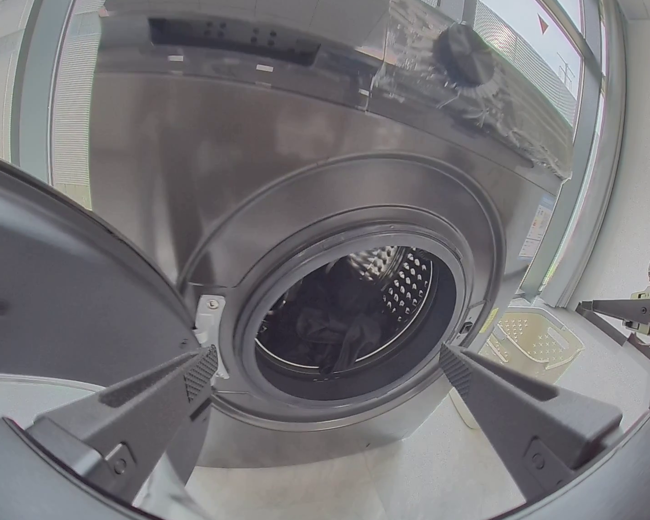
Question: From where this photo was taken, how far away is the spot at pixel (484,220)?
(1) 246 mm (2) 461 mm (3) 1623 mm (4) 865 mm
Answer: 1

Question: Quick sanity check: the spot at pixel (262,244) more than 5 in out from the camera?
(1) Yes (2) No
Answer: 1

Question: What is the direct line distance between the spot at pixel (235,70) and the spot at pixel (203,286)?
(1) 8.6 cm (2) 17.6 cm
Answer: 2

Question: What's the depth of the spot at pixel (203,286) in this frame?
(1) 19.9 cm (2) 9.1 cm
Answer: 1

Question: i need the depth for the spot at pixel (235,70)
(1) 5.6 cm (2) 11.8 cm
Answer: 2

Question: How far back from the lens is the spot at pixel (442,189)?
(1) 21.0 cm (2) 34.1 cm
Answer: 1

